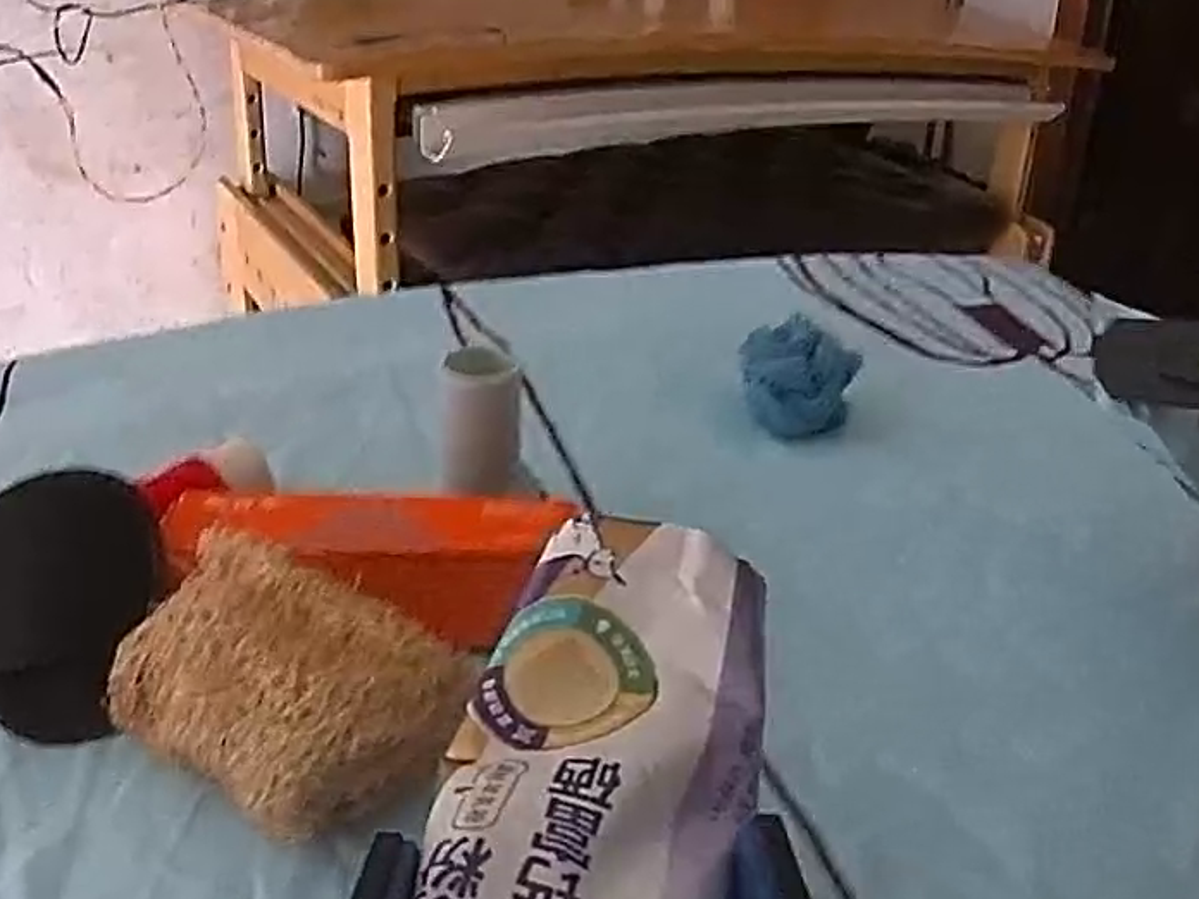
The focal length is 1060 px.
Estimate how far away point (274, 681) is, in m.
0.18
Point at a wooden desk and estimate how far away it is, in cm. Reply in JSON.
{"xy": [655, 45], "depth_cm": 93.9}
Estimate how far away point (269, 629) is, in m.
0.18
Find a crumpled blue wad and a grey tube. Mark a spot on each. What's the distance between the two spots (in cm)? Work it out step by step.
Crumpled blue wad: at (801, 381), depth ≈ 29.3 cm
Grey tube: at (478, 424), depth ≈ 23.6 cm
Gap in the image plane ≈ 9.0 cm
Depth gap = 29.3 − 23.6 = 5.7 cm
Straight-line distance = √(gap in the image plane² + depth gap²) = √(9.0² + 5.7²) = 10.7 cm
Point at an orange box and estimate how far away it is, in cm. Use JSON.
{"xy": [379, 527], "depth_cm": 22.2}
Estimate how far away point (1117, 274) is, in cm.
197.6
